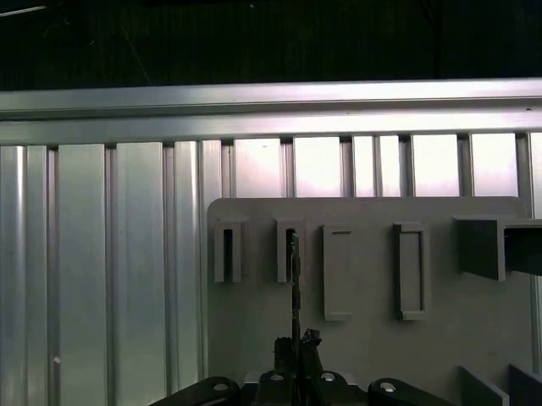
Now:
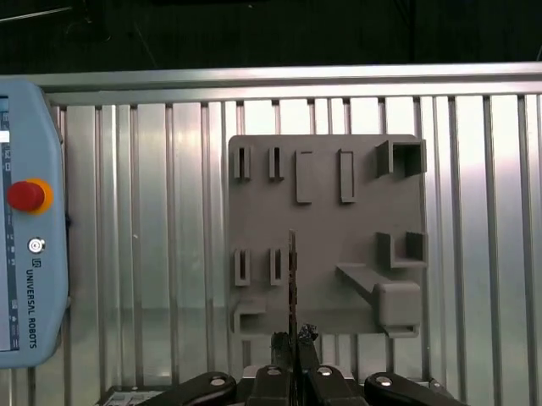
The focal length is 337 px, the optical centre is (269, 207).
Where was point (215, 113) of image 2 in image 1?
[186, 159]
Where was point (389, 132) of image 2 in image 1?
[477, 191]
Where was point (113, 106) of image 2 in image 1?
[18, 147]
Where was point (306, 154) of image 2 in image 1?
[341, 235]
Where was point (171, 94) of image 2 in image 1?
[116, 128]
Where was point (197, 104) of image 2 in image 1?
[157, 144]
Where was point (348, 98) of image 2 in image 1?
[408, 135]
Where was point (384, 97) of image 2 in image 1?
[468, 133]
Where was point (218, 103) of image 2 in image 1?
[192, 143]
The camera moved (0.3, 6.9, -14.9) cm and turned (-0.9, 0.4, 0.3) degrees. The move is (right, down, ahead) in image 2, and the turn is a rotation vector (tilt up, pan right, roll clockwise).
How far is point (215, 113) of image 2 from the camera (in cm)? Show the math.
In image 1: (186, 159)
Lens distortion: small
With the camera's turn undone = (186, 159) rotated by (0.9, -0.4, -0.3) degrees = (183, 154)
Disparity in y = 154 − 113 = 41 px
Pixels from centre = 154 − 207 = -53 px
Depth = (focal length × move down − pixels from centre × move ahead) ÷ disparity = (337 × 6.9 − (-53) × (-14.9)) ÷ 41 = (2325.3 − 789.7) ÷ 41 = 1535.6 ÷ 41 = 37.5 cm
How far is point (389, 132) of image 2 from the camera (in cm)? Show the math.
In image 1: (477, 191)
Lens distortion: small
With the camera's turn undone = (477, 191) rotated by (0.9, -0.4, -0.3) degrees = (474, 185)
Disparity in x = 474 − 389 = 85 px
Pixels from centre = 474 − 269 = 205 px
Depth = (focal length × move right − pixels from centre × move ahead) ÷ disparity = (337 × 0.3 − 205 × (-14.9)) ÷ 85 = (101.1 − (-3054.5)) ÷ 85 = 3155.6 ÷ 85 = 37.1 cm
